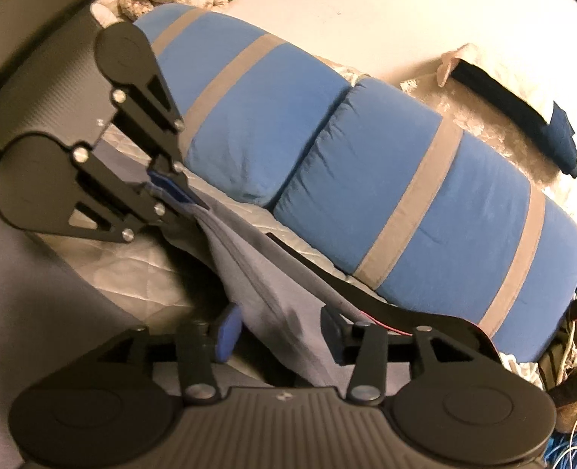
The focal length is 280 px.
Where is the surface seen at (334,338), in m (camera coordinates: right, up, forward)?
(0.019, -0.043, 0.109)

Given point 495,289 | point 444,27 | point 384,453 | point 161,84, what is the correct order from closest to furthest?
point 384,453, point 161,84, point 495,289, point 444,27

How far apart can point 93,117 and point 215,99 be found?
0.396m

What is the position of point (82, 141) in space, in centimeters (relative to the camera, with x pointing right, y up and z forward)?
(-9.8, 4.6, 10.2)

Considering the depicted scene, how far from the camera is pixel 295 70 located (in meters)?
0.460

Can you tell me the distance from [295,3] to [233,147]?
71.9 cm

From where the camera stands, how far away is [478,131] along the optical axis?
0.468 m

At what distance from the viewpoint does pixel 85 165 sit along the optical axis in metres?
0.105

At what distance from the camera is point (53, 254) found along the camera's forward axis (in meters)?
0.160

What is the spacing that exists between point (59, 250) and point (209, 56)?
46.2 cm

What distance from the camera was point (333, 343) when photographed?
0.361 feet

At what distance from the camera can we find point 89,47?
91mm

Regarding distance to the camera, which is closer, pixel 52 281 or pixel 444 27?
pixel 52 281

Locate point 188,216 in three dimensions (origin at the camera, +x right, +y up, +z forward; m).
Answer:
(-0.068, 0.013, 0.185)

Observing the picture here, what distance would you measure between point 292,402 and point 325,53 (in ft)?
3.009

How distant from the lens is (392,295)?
401 millimetres

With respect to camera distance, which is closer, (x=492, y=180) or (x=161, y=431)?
(x=161, y=431)

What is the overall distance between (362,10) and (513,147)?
2.017 feet

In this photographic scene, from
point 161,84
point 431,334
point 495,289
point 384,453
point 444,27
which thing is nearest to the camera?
point 384,453

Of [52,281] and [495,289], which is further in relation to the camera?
[495,289]

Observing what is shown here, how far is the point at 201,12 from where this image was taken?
1.563ft

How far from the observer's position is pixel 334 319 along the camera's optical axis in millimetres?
117

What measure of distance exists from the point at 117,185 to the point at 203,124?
38.0 cm
